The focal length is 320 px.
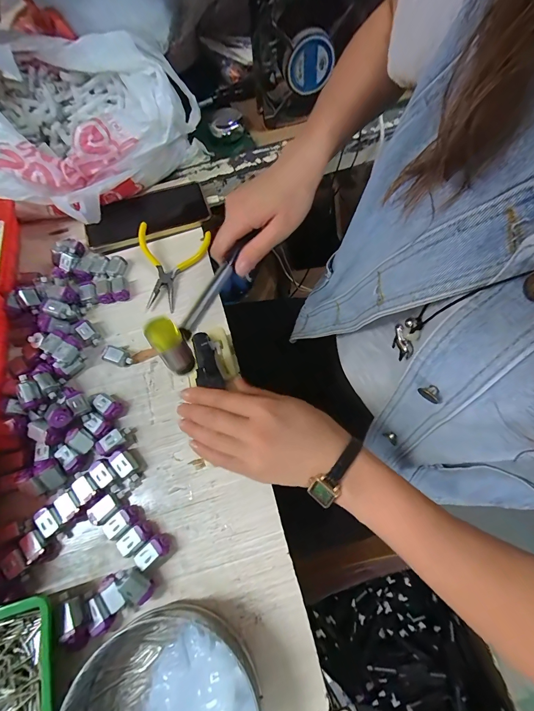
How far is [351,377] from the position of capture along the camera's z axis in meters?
0.379

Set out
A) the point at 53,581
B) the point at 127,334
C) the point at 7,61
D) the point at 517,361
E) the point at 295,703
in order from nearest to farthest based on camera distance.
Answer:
1. the point at 517,361
2. the point at 295,703
3. the point at 53,581
4. the point at 127,334
5. the point at 7,61

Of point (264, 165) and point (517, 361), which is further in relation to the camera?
point (264, 165)

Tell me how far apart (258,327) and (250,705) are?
1.741 ft

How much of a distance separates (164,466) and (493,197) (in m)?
0.334

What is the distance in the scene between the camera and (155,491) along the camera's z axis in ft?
1.008

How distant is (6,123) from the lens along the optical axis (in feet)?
1.241

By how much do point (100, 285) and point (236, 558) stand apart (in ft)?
1.102

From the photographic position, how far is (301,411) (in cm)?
26.6

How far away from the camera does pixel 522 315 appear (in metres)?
0.175

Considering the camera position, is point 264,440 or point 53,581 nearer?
point 264,440

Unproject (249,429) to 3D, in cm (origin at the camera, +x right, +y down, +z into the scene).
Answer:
(-1.4, 6.0, 25.9)

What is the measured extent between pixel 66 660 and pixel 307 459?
248 millimetres

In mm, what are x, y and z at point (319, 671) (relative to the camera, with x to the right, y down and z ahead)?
(42, 253, 254)

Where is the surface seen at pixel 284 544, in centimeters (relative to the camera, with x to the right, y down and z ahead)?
(1.5, 17.0, 28.5)

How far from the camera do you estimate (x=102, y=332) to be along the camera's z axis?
14.84 inches

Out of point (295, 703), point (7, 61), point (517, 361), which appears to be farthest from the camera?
point (7, 61)

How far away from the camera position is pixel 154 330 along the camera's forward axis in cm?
23.8

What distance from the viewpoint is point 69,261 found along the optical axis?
399 millimetres

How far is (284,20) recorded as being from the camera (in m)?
0.407

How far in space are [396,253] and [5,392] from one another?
1.286 ft

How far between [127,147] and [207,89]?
0.391 metres

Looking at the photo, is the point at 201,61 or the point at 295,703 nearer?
the point at 295,703
